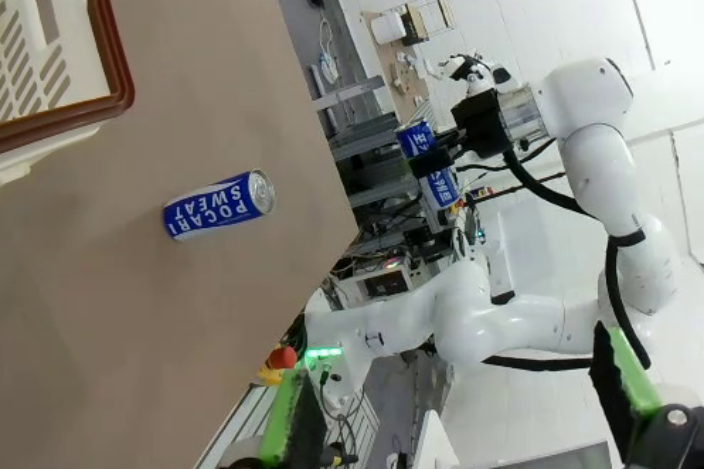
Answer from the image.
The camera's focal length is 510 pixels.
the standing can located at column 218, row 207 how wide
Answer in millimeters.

47 mm

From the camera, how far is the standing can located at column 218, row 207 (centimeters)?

53.6 cm

